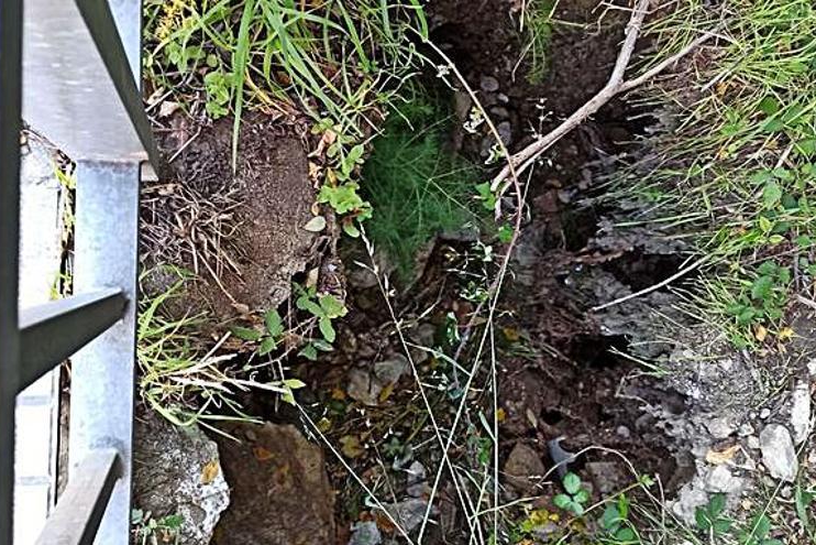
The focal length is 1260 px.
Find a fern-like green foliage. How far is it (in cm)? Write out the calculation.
Position in the image: (417, 181)
Edges: (408, 278), (426, 90)
Apparent span = √((426 − 408)² + (278 − 90)²) = 189 px
True span ≈ 30.3 cm
Distance = focal length × true span ÷ apparent span = 1260 × 30.3 ÷ 189 = 202.0 cm
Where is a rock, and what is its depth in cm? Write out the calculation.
Position in the image: (801, 412)
Edges: (801, 442), (802, 382)
Apparent span = √((802 − 801)² + (442 − 382)²) = 60 px
True span ≈ 9.4 cm
Distance = focal length × true span ÷ apparent span = 1260 × 9.4 ÷ 60 = 197.4 cm
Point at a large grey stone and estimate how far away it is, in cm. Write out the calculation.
Position in the image: (779, 453)
Edges: (769, 424), (787, 481)
Apparent span = √((787 − 769)² + (481 − 424)²) = 60 px
True span ≈ 9.5 cm
Distance = focal length × true span ÷ apparent span = 1260 × 9.5 ÷ 60 = 199.5 cm
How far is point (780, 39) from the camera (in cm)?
195.8
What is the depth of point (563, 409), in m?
2.165
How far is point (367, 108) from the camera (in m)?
1.814
